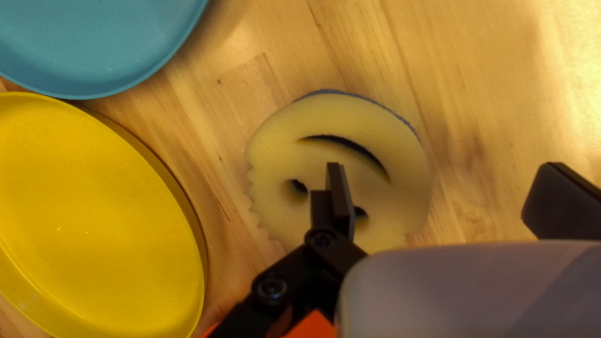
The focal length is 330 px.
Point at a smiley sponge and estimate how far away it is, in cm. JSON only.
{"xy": [335, 127], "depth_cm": 16.6}
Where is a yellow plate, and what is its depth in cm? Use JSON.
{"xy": [103, 244], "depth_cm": 29.4}
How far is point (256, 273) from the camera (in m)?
0.265
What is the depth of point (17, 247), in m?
0.326
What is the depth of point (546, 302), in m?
0.065
